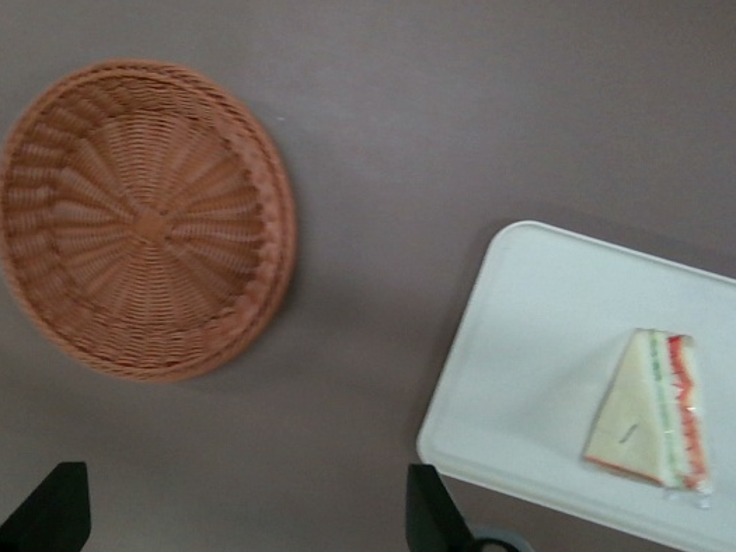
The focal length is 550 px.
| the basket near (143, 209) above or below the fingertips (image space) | Above. |
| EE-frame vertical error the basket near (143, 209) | 3.0 inches up. |
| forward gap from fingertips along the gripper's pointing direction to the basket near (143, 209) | 15.3 inches. |
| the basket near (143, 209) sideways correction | 5.2 inches left. |
